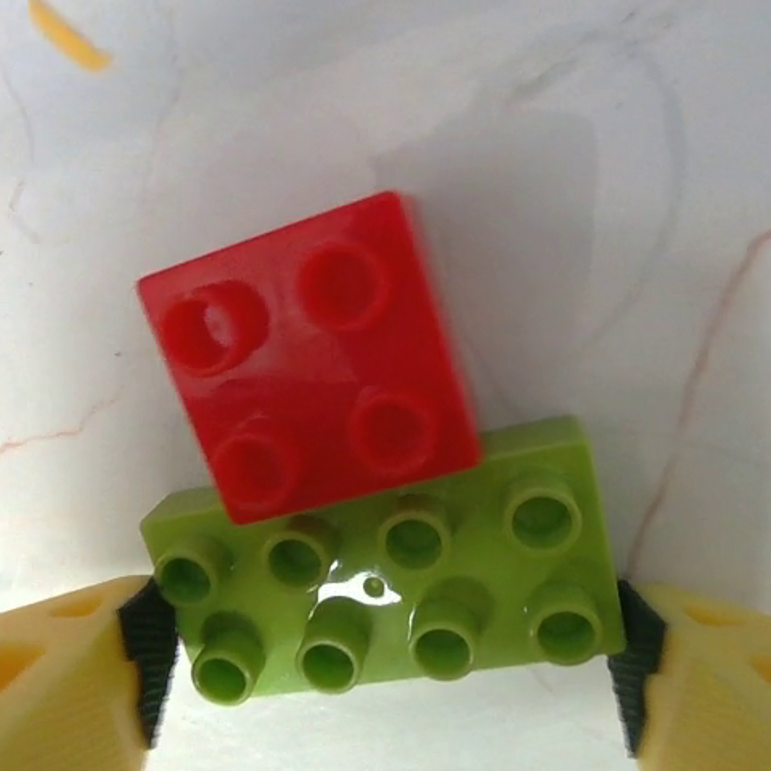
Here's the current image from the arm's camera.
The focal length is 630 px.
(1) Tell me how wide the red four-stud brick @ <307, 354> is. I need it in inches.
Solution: 1.2 in.
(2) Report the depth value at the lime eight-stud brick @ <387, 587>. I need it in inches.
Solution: 3.5 in.
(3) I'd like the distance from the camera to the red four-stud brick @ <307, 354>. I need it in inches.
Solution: 2.7 in.
